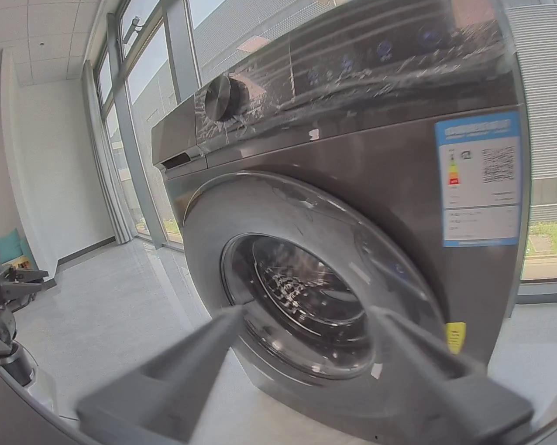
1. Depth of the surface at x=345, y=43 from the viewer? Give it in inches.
Its depth is about 5.8 in.
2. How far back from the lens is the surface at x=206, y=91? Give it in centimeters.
25.9 cm, roughly.
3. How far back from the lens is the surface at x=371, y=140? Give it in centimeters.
I'd estimate 17.2 cm.
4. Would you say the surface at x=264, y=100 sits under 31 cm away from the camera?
yes
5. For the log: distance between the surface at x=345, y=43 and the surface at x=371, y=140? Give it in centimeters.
Around 8.6 cm, point to point.
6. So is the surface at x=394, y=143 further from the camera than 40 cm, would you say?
no
